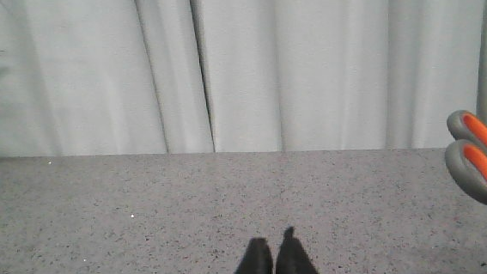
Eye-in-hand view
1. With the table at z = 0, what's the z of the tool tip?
The fingertips are 7.4 inches off the table.
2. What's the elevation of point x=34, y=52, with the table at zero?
Relative to the table, the height of point x=34, y=52 is 6.1 inches.
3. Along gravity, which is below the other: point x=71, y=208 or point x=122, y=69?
The one that's lower is point x=71, y=208.
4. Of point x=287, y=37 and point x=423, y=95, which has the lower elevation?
Of point x=287, y=37 and point x=423, y=95, point x=423, y=95 is lower.
